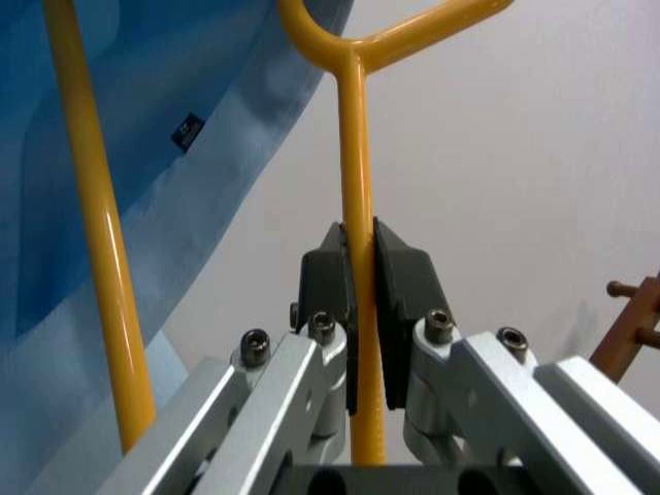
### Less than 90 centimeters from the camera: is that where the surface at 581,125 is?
Yes.

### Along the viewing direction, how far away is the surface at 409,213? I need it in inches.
23.9 inches.

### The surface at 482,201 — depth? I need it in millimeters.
638 millimeters.

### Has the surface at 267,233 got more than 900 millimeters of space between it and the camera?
No.

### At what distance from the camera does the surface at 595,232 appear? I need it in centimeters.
68.6 centimeters.

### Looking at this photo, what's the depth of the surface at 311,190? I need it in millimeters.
592 millimeters.

